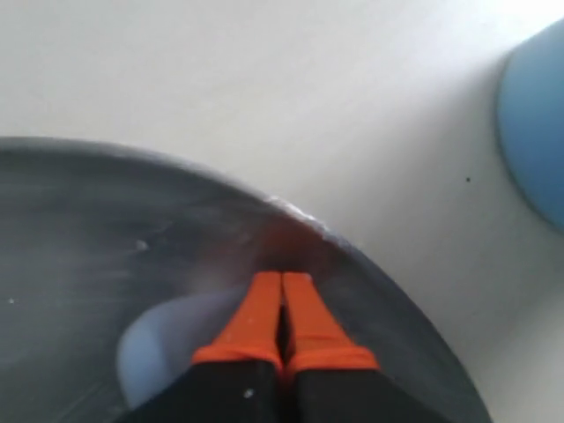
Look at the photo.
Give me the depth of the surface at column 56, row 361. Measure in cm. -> 11.0 centimeters, roughly.
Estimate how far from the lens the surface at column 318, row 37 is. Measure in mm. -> About 144 millimeters from the camera.
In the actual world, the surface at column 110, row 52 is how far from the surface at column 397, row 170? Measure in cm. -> It's about 9.6 centimeters.
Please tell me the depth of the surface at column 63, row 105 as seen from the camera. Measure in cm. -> About 12.1 centimeters from the camera.
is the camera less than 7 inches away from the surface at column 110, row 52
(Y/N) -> Y.
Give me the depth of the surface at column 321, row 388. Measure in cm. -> That's 6.8 centimeters.
